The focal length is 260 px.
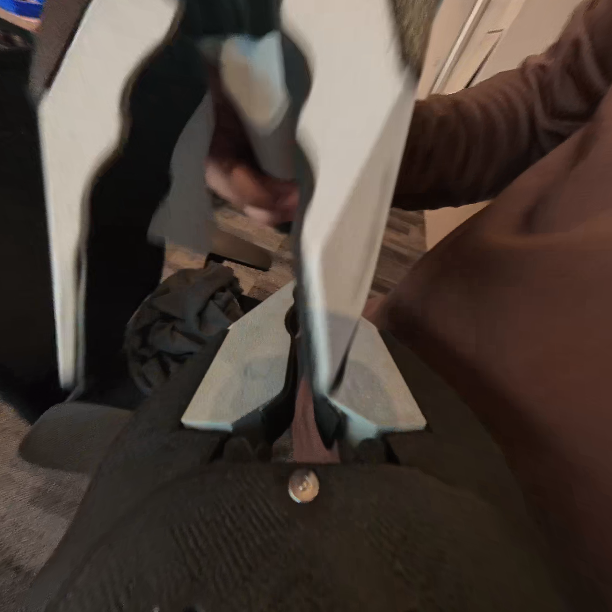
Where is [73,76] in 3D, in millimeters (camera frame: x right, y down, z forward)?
(-56, -56, 62)

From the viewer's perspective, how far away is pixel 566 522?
82 mm

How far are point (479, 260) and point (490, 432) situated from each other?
0.142 m

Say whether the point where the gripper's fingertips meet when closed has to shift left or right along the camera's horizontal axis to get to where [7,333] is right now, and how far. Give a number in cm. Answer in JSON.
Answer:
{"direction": "left", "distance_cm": 46.5}

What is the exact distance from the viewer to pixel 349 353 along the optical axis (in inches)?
3.38

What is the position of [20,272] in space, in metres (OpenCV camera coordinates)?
(-0.458, -0.054, 0.412)

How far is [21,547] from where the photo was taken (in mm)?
706

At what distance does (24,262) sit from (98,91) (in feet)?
1.772

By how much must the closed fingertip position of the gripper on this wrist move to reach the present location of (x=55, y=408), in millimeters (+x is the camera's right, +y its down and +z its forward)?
(-397, 177, 255)

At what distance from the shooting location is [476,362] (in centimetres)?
12.2

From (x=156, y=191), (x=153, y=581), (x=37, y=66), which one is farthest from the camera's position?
(x=156, y=191)

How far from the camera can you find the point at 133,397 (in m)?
0.594

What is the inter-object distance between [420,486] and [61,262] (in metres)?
0.104

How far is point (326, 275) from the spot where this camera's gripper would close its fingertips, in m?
0.105

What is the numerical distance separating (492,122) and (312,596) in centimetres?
31.9

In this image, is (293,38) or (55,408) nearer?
(293,38)

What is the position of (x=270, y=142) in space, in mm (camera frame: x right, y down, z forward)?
(-12, -56, 89)

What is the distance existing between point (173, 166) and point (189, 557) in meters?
0.094

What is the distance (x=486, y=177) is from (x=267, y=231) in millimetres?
1768

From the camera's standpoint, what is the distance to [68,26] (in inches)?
2.61

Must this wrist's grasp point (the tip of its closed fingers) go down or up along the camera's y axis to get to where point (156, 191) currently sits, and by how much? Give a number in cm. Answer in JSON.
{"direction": "up", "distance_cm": 2.9}

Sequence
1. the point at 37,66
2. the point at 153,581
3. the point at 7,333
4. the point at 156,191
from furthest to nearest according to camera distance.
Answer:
the point at 7,333, the point at 156,191, the point at 37,66, the point at 153,581

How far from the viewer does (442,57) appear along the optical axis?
453.6 centimetres

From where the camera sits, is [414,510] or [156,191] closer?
[414,510]

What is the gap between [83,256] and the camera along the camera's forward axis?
0.339 feet

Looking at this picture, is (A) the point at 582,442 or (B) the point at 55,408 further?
(B) the point at 55,408

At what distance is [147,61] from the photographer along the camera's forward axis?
62 millimetres
